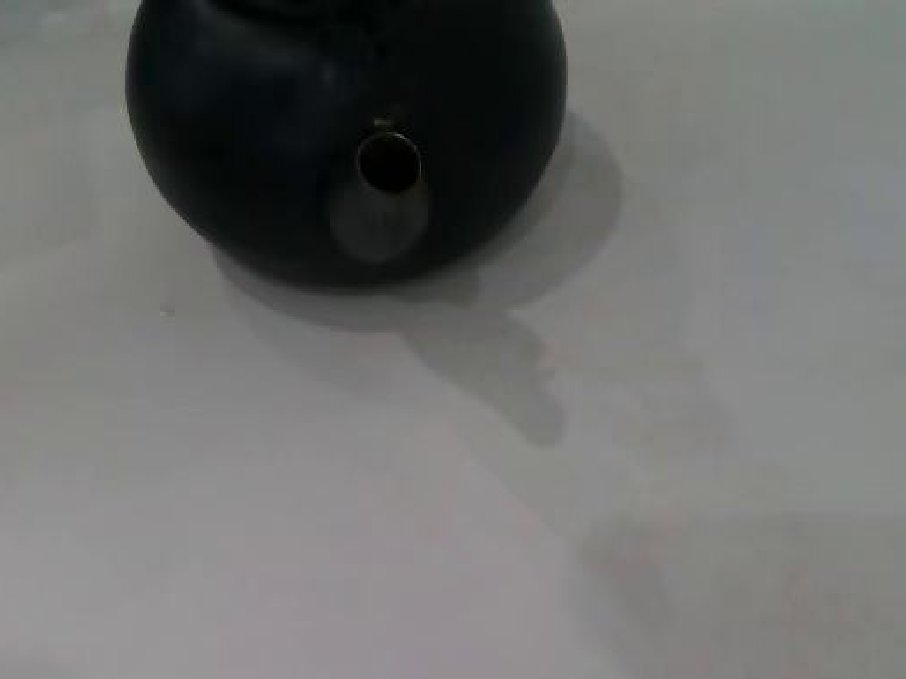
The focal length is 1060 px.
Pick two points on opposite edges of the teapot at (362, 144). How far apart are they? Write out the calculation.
Actual size ~ 12.3 cm
Edge pixels: (138, 144), (556, 144)
Size in pixels = 556 - 138 = 418 px
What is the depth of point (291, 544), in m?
0.281
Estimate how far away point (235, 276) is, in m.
0.349
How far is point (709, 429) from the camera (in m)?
0.295
